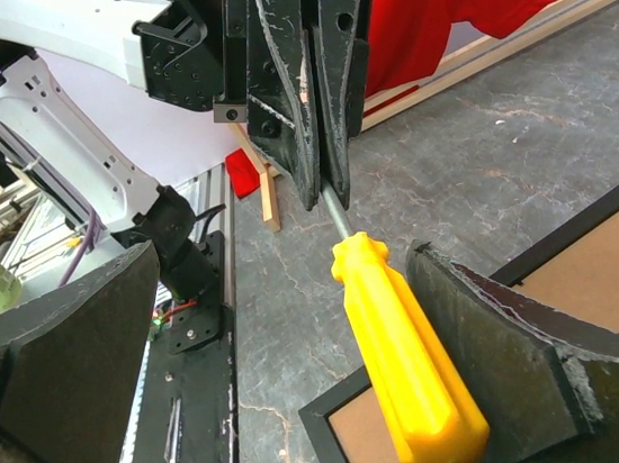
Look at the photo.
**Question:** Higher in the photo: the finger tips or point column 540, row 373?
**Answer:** the finger tips

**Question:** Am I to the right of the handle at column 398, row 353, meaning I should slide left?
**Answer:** no

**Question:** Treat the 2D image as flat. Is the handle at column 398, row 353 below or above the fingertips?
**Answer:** below

